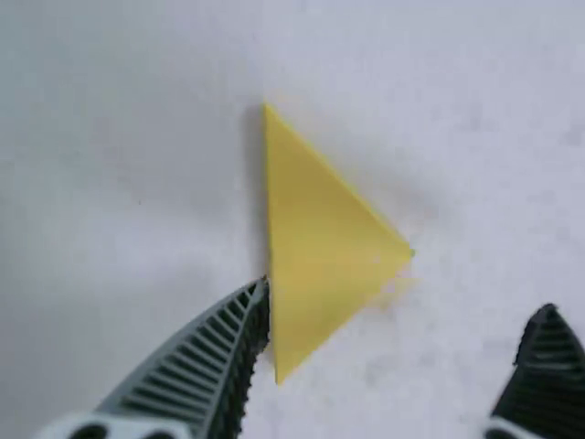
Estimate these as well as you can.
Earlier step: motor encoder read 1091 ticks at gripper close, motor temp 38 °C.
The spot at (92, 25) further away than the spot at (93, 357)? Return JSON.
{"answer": false}

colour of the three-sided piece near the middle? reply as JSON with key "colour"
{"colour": "yellow"}

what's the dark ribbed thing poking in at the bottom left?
It looks like one of the gripper's own fingers, with a ridged surface.

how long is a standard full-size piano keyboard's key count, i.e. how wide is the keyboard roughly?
A standard 88-key piano keyboard is about 1.2 m wide.

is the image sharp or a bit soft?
It's a bit soft, with fine detail blurred across the frame.

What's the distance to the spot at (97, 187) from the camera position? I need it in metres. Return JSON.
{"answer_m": 0.141}

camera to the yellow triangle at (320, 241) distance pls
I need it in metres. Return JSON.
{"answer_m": 0.142}

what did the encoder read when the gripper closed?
1091 ticks

